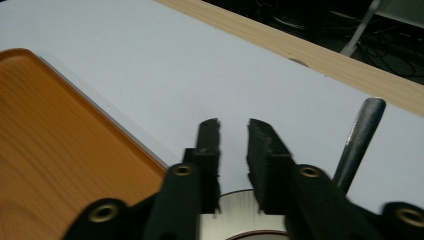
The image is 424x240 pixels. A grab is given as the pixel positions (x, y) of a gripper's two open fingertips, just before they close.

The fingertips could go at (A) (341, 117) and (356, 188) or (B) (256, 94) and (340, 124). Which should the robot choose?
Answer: A

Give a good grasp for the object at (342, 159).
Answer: [[317, 145], [379, 161]]

